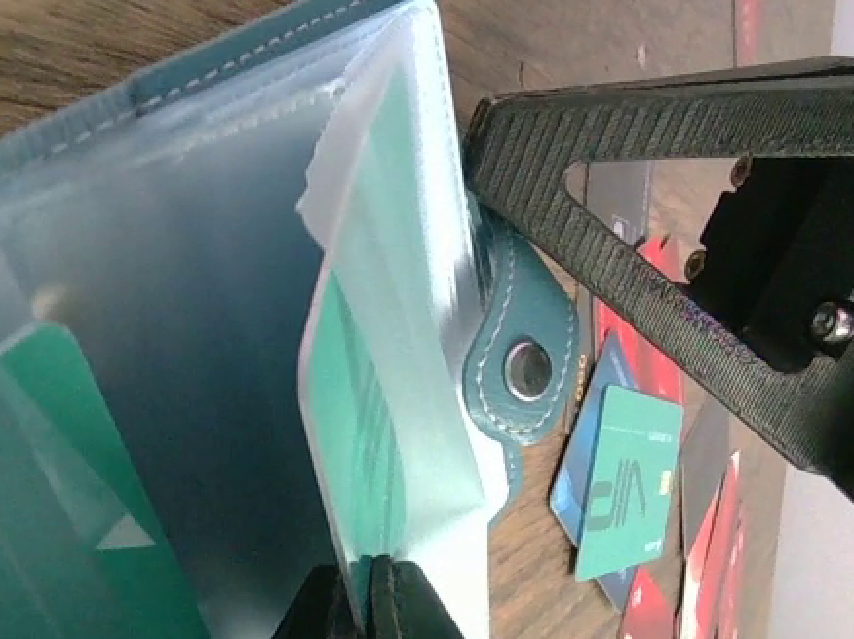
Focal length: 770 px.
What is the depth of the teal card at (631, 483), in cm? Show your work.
Actual span ≈ 5.3 cm
Edges: (618, 569), (645, 396)
Apparent span = sqrt((645 - 618)^2 + (569 - 396)^2) = 175 px
Distance from the camera = focal length * actual span / apparent span = 770 * 5.3 / 175 = 23.3 cm
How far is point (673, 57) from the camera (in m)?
0.240
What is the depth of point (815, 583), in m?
0.646
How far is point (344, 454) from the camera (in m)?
0.089
